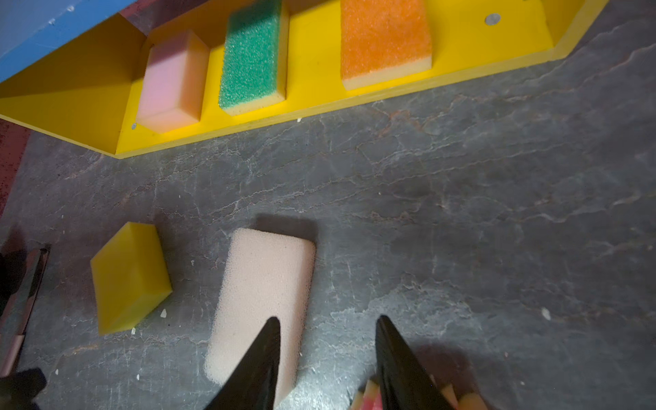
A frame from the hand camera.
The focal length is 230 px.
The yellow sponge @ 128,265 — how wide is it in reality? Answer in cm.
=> Close to 8.3 centimetres.
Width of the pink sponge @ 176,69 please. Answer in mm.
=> Somewhere near 76 millimetres.
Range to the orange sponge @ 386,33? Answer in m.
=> 0.183 metres or so.
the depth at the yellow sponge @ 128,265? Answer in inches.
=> Close to 9.4 inches.
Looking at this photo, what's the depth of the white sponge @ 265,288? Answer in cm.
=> The camera is 17.8 centimetres from the white sponge @ 265,288.
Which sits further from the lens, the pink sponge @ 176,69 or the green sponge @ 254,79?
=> The pink sponge is more distant.
